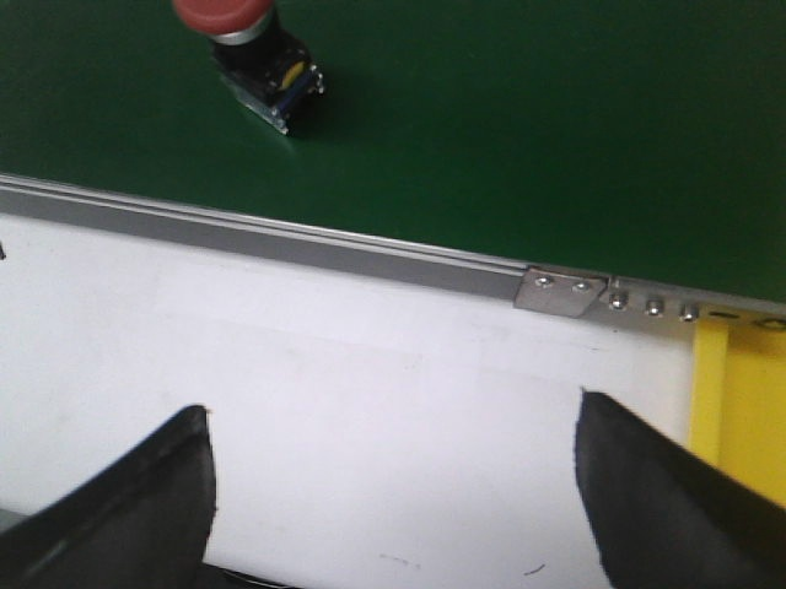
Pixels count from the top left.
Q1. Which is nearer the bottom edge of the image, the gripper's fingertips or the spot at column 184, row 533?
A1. The spot at column 184, row 533

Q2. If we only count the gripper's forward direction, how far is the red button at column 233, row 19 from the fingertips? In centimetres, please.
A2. 14.2cm

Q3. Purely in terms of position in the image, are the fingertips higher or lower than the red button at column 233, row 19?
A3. Lower

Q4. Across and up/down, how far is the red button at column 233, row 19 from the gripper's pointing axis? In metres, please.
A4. Left 0.060m; up 0.082m

